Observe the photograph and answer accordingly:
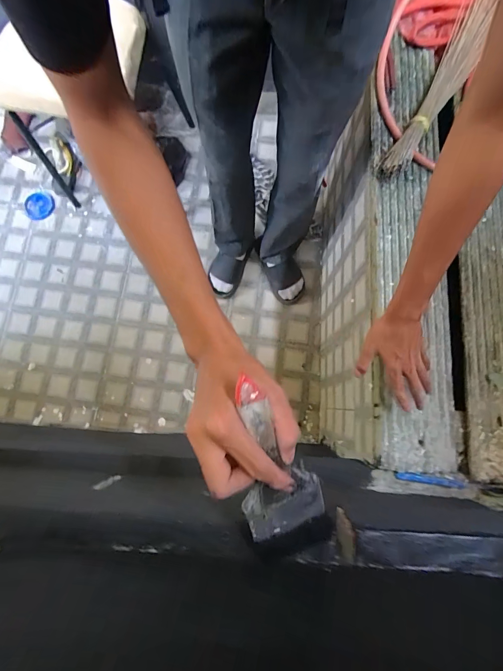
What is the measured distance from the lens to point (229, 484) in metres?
0.256

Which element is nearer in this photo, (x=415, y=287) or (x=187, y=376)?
(x=415, y=287)

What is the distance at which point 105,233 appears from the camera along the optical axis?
1.248m

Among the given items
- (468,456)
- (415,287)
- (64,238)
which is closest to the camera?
(415,287)

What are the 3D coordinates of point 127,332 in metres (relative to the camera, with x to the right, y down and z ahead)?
(-0.442, -0.010, 1.181)

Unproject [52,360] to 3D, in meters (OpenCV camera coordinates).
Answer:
(-0.691, 0.087, 1.152)

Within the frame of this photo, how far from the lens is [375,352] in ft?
1.704

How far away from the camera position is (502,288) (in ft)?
2.055

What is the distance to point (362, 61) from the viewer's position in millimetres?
496

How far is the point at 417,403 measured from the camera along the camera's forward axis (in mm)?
553

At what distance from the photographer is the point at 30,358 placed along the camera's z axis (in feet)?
3.814

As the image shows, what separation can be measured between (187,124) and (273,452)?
1.402 meters

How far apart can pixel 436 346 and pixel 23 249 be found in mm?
1410

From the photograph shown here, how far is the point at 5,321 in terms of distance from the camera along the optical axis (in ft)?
3.904

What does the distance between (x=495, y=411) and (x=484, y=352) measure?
10.5 centimetres

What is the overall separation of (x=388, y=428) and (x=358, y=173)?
57.9 cm

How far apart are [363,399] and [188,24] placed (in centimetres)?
67.2

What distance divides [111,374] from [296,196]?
0.838m

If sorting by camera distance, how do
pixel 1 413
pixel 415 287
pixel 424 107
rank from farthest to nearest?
pixel 1 413 > pixel 424 107 > pixel 415 287

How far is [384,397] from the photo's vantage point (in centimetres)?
59.5

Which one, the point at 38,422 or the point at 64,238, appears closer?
the point at 38,422

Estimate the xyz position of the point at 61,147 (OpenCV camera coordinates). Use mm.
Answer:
(-707, -699, 1236)

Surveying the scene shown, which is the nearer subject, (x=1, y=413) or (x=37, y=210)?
(x=1, y=413)
